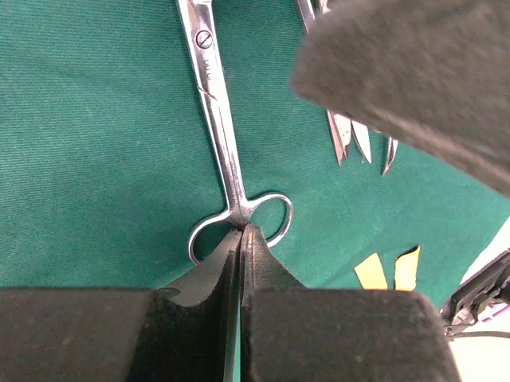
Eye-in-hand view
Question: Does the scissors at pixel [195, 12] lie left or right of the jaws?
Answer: Should be left.

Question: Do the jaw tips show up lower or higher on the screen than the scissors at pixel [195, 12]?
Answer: The jaw tips are lower in the image.

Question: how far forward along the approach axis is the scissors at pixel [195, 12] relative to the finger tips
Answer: About 2.4 centimetres.

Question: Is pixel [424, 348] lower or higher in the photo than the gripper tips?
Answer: In the photo, pixel [424, 348] appears lower than the gripper tips.

